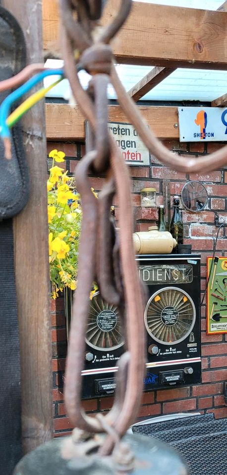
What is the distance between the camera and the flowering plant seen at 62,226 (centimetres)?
Depth: 245.3 cm.
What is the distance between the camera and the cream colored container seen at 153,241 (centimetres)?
Depth: 360.4 cm.
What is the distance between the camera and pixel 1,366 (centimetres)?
Depth: 180.8 cm.
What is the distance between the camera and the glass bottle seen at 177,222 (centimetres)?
Depth: 391.0 cm.
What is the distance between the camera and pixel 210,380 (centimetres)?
Depth: 412.8 cm.
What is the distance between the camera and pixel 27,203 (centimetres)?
Depth: 185.4 cm.
